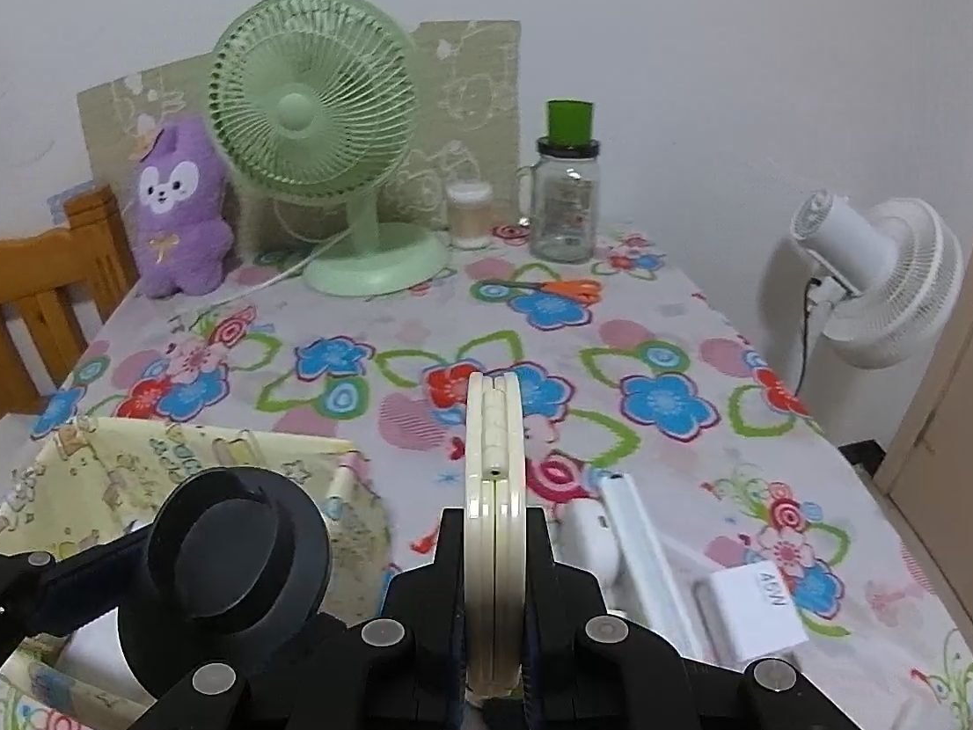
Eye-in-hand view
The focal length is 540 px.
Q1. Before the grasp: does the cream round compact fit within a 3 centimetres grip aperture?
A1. yep

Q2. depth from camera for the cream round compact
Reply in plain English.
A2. Depth: 9 centimetres.

